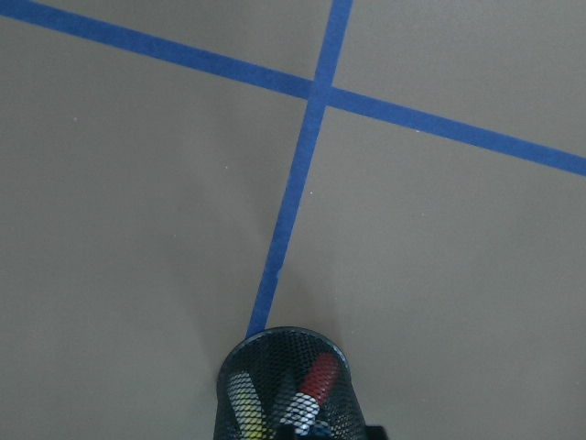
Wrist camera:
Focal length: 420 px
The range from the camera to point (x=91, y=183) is 0.287 m.
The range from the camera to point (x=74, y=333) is 0.311 m.
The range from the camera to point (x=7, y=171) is 0.282 m.
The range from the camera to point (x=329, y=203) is 0.302 m.
